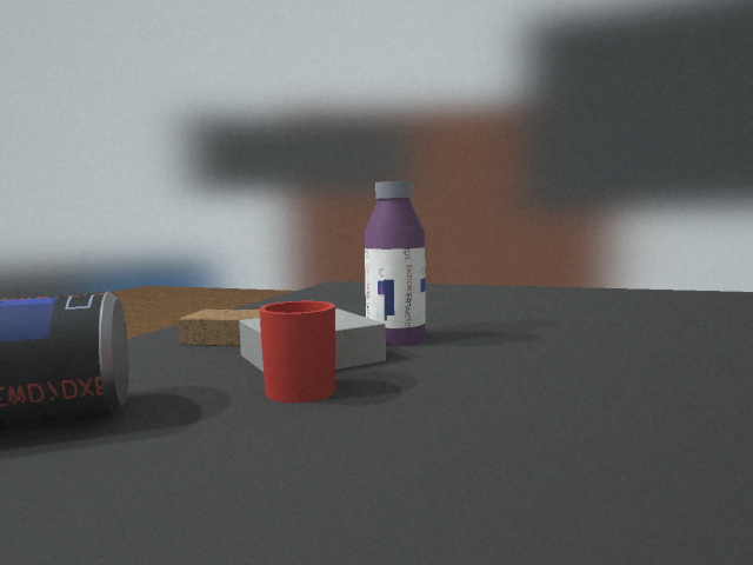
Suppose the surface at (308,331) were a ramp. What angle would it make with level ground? 89°
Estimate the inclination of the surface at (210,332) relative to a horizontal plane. 90°
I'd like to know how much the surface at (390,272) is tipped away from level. 90°
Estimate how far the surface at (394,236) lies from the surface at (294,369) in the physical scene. 15.5 centimetres
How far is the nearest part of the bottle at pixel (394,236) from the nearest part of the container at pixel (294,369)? 9.6 centimetres
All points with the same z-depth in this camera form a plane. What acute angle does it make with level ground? 83°
